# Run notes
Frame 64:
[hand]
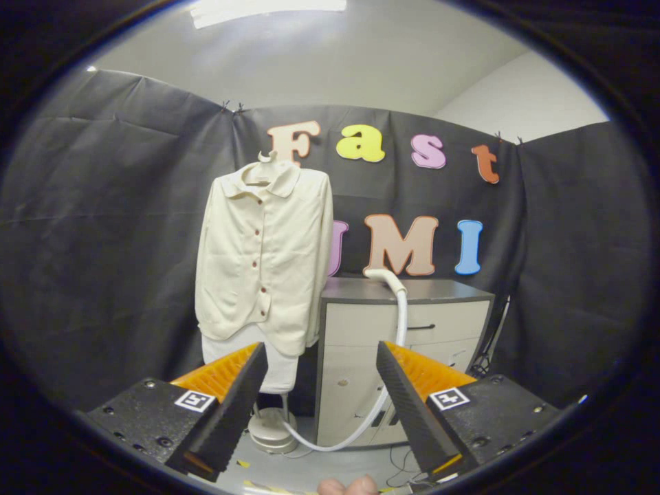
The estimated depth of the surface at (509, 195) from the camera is 92 cm.
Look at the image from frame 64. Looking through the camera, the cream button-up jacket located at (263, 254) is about 60 cm away.
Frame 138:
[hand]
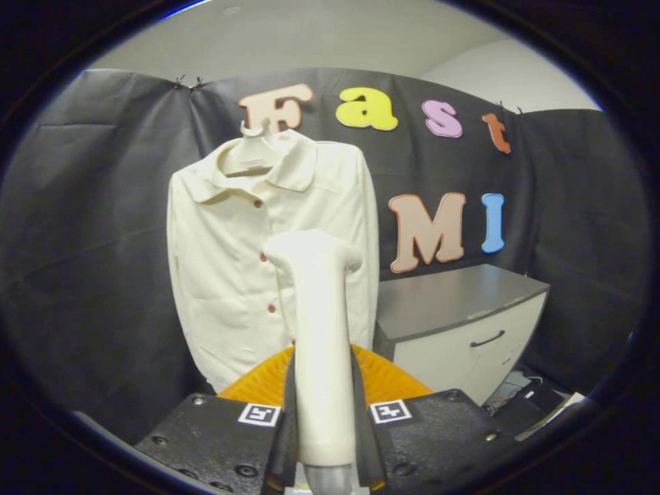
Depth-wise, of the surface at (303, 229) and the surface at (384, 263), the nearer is the surface at (303, 229).
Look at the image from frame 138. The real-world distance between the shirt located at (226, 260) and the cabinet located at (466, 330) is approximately 49 cm.
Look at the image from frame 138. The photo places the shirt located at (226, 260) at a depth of 37 cm.
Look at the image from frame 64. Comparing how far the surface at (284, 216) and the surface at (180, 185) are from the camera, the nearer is the surface at (284, 216).
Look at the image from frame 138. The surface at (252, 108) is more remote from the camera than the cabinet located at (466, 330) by 25 cm.
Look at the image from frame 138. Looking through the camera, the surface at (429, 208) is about 74 cm away.
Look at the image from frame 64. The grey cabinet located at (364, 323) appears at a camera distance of 55 cm.
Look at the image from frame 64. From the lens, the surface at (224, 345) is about 58 cm away.
